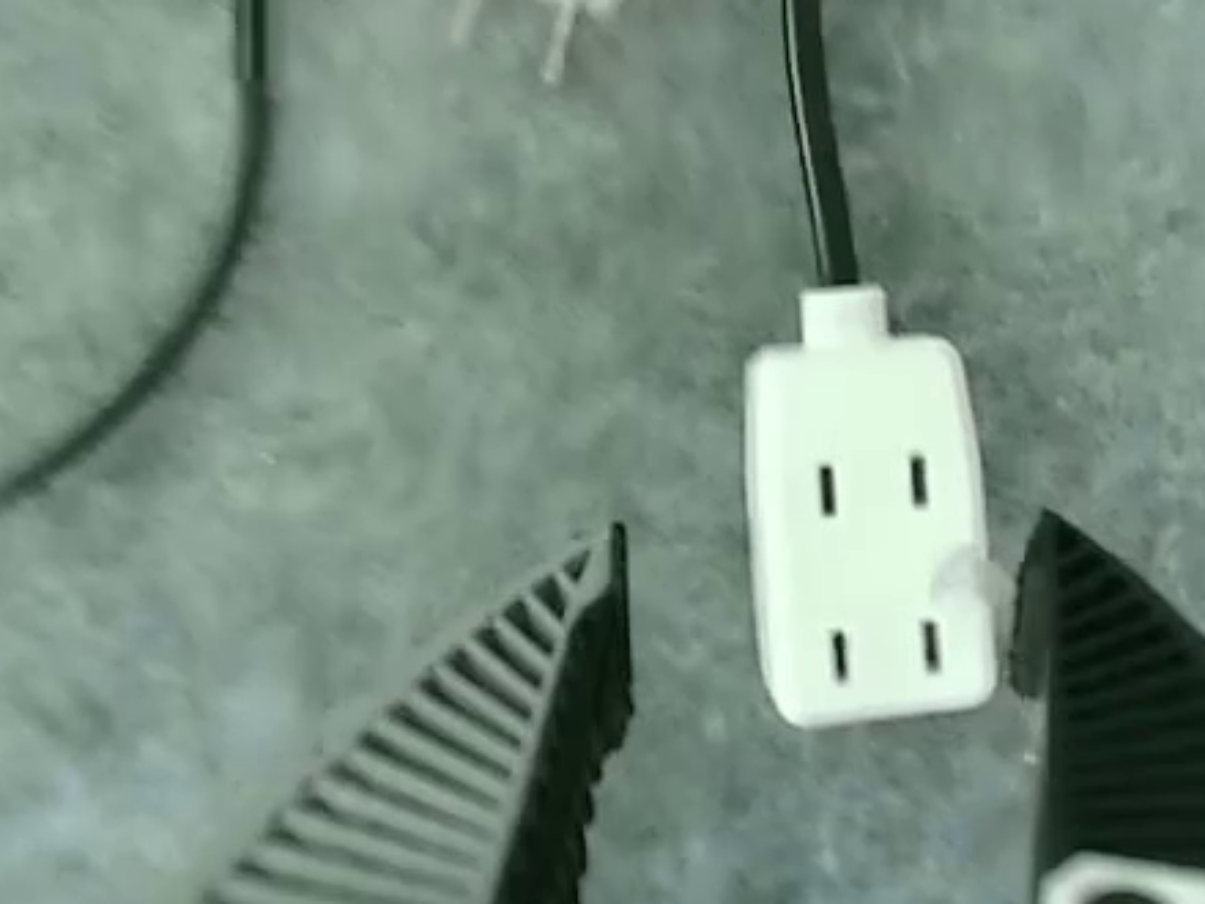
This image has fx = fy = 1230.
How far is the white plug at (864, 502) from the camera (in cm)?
16.0
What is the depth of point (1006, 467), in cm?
18.2
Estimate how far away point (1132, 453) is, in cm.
18.5
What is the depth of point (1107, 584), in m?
0.111
